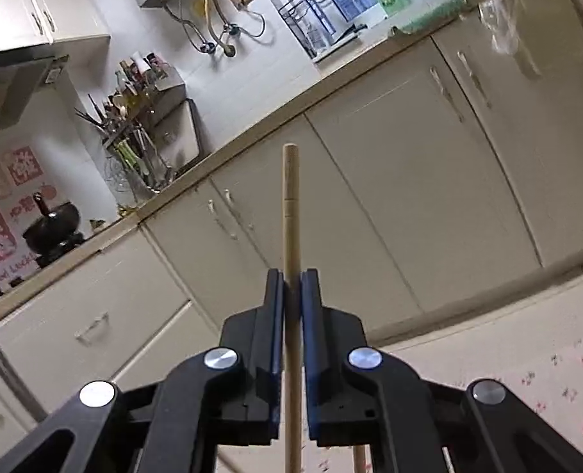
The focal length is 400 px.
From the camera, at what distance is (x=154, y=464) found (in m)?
0.06

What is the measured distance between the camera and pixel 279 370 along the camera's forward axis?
0.295ft

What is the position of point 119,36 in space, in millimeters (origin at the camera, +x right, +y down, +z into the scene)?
(-869, -971, 1650)

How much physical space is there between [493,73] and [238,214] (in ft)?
2.65

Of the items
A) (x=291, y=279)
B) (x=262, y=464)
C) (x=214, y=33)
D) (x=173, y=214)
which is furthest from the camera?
(x=214, y=33)

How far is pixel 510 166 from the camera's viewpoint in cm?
82.7

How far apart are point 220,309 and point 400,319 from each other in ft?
2.11

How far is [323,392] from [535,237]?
102.4cm

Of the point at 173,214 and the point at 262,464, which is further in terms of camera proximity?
the point at 173,214

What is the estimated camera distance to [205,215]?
4.053ft

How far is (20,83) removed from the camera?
125.8cm

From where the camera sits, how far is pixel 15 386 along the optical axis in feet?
2.06

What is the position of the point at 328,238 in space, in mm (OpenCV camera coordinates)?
(105, 6, 1114)

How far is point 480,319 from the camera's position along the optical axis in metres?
1.03

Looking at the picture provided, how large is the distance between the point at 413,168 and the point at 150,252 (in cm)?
94.0

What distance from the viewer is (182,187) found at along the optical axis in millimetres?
1222

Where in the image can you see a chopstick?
(290, 219)

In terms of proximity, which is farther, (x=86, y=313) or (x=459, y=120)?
(x=86, y=313)
